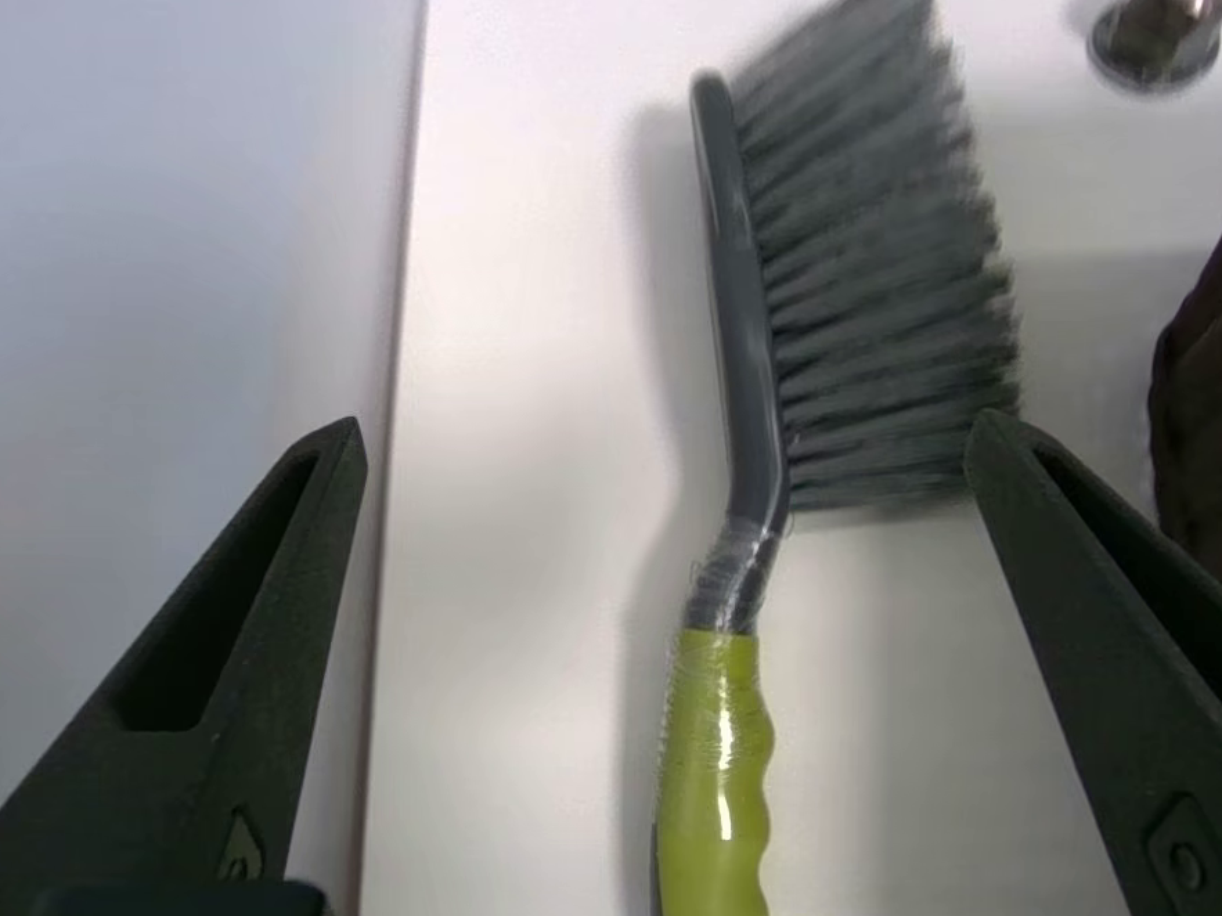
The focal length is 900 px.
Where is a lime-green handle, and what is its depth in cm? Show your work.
Pixel: (716, 716)
Endpoints: (659, 792), (764, 795)
Apparent span = sqrt((764 - 659)**2 + (795 - 792)**2) = 105 px
Actual span ~ 2.6 cm
Distance = focal length * actual span / apparent span = 900 * 2.6 / 105 = 22.3 cm
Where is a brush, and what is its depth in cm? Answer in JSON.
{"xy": [864, 325], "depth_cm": 24.7}
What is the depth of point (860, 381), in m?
0.25
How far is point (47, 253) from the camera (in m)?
0.33
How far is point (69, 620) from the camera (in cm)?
28.8
